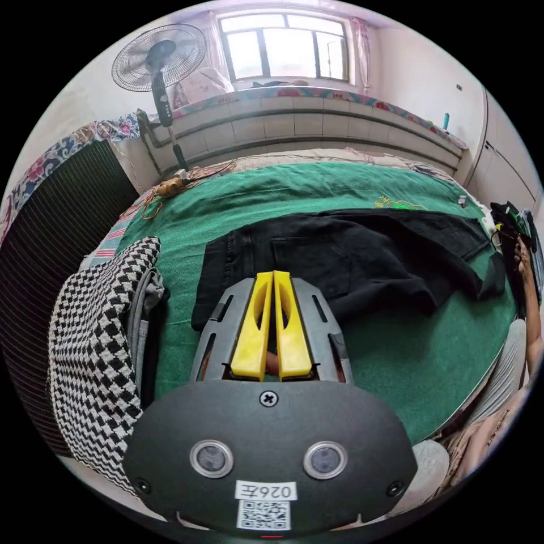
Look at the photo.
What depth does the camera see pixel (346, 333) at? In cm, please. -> Approximately 20.2 cm.
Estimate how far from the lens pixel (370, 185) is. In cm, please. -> Approximately 38.4 cm.
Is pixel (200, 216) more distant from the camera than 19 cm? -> Yes.
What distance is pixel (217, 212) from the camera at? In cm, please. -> Approximately 38.7 cm.
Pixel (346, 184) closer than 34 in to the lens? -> Yes.
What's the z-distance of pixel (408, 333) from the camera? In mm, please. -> Approximately 184 mm.
